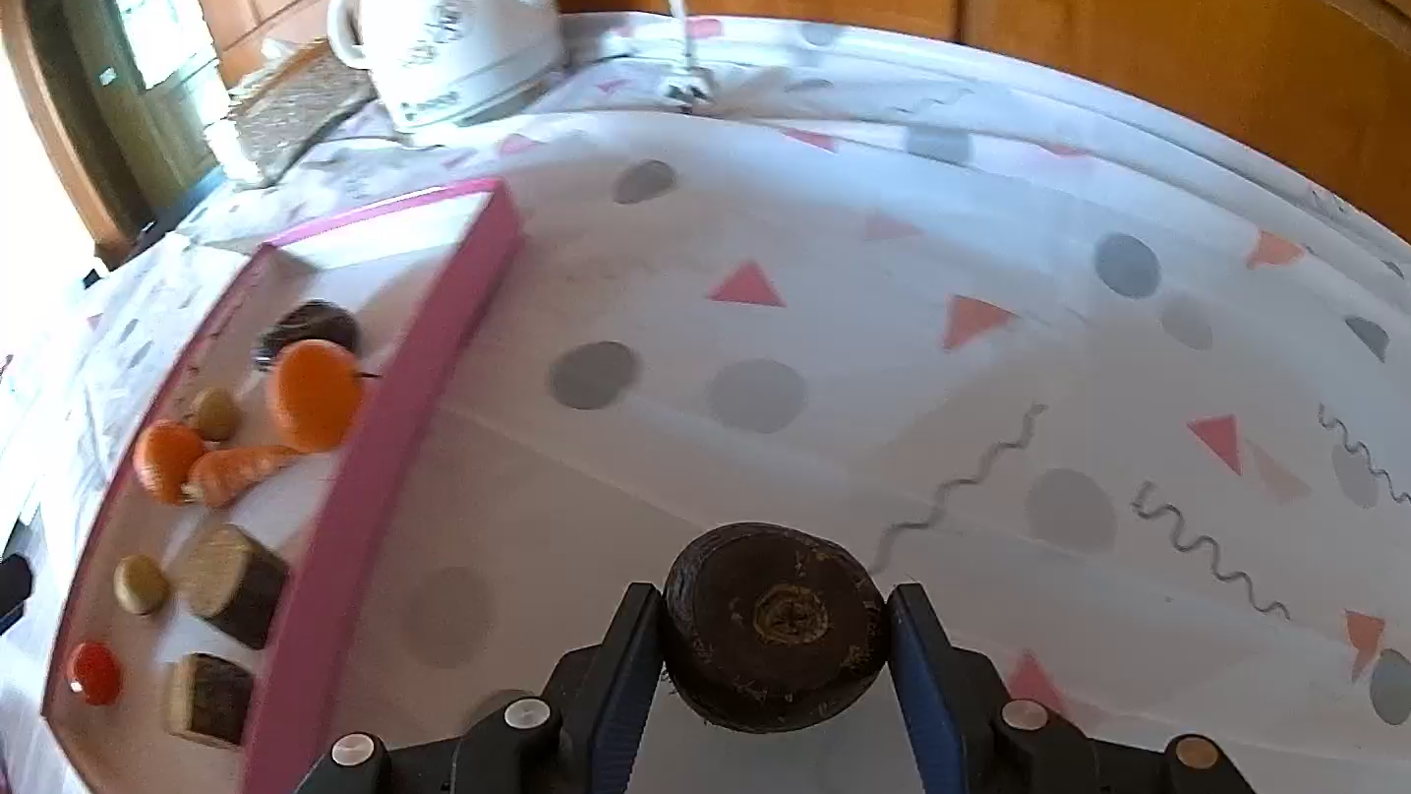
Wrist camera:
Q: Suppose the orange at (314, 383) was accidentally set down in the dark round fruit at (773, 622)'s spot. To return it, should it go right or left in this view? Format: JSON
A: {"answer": "left"}
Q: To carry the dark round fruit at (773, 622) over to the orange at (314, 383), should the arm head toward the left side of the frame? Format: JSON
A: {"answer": "yes"}
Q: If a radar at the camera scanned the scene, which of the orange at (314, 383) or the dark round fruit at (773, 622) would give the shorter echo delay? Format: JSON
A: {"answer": "the dark round fruit"}
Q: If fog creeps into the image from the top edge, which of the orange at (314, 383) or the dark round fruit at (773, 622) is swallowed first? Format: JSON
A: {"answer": "the orange"}
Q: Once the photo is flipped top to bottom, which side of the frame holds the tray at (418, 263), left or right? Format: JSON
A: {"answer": "left"}
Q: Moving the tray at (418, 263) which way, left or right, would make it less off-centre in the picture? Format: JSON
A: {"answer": "right"}
